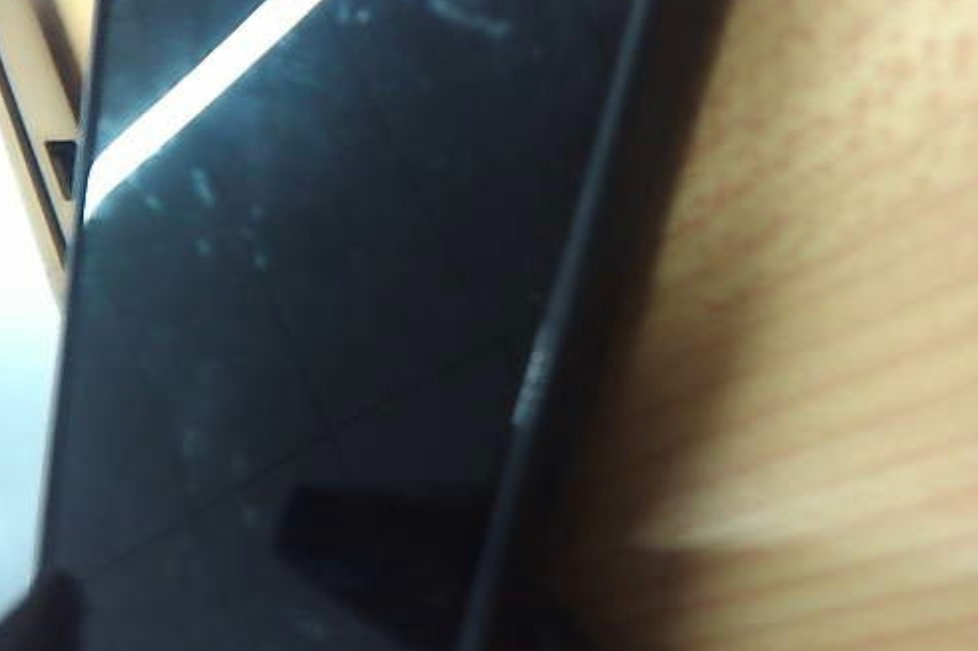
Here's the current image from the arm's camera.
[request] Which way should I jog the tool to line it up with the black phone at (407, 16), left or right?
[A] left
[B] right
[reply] B
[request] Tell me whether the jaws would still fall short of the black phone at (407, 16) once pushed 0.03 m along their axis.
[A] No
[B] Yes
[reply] A
